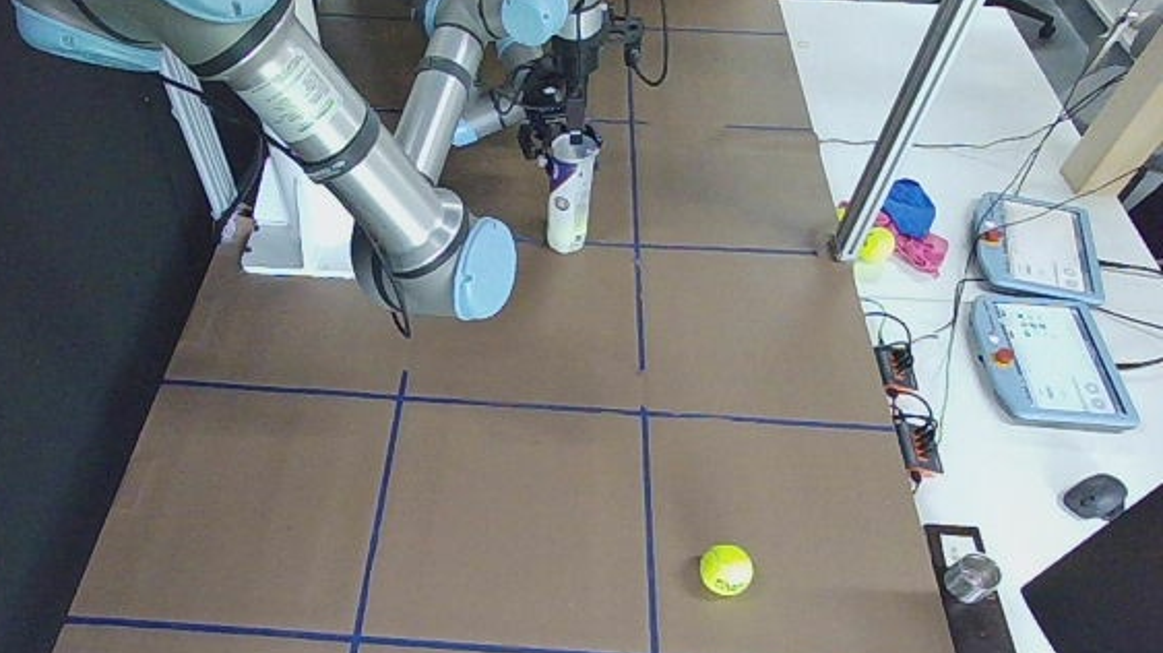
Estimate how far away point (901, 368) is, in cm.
137.3
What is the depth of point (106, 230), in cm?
120.5
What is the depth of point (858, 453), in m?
1.192
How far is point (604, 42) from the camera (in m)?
1.107
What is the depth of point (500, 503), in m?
1.138
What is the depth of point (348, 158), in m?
0.744
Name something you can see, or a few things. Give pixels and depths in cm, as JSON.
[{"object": "white tennis ball can", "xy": [571, 158], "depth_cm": 132.2}, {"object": "spare tennis ball on desk", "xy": [878, 244], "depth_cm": 154.5}, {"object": "black computer mouse", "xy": [1095, 496], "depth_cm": 123.0}, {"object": "Wilson tennis ball", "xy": [726, 569], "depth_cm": 101.9}, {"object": "pink cloth", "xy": [928, 253], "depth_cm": 157.3}, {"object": "black computer monitor", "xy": [1102, 604], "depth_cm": 88.4}]
